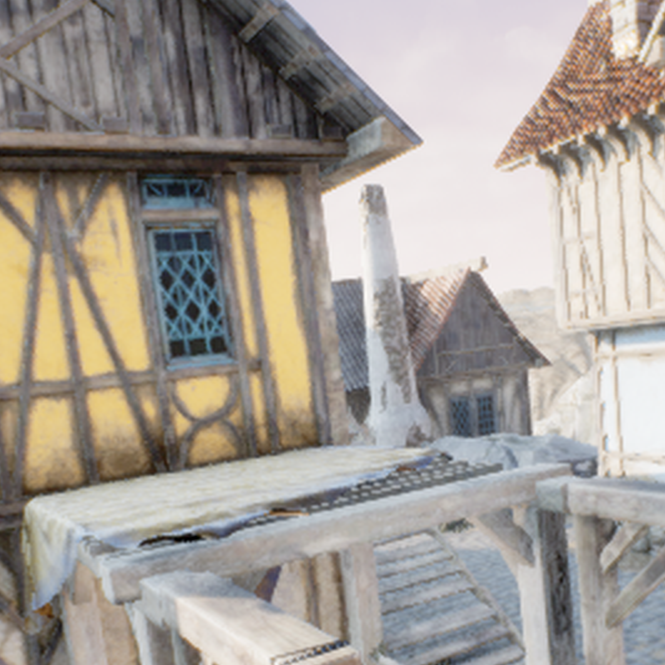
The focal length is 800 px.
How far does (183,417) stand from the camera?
7459 mm

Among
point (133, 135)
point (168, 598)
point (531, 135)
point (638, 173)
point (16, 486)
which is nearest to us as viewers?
point (168, 598)

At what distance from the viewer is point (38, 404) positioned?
271 inches

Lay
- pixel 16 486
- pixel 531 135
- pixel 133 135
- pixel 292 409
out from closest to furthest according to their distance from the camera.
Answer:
pixel 16 486
pixel 133 135
pixel 292 409
pixel 531 135

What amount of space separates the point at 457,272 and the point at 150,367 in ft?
52.4

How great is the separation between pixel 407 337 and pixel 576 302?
7344mm

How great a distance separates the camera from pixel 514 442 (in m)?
19.3

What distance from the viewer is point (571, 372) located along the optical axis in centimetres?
5964

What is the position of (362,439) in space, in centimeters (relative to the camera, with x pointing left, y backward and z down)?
(-45, -1168, 164)

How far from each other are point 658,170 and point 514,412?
1191 centimetres

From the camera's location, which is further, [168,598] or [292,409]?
[292,409]

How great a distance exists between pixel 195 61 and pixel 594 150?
7.66 metres

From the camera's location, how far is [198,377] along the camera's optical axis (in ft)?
24.8

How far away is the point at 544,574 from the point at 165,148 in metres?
4.79

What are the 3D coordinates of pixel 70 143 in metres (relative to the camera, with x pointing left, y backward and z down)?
(2.13, -6.94, -1.48)

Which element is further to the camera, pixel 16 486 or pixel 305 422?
pixel 305 422

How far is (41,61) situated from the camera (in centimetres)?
695

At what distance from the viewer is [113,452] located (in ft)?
23.4

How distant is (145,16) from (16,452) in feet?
12.7

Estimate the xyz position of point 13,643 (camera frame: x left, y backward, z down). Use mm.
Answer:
(2736, -6584, 2692)

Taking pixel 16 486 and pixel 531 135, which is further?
pixel 531 135

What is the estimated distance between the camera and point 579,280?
13.8m

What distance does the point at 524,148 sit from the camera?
46.8 ft
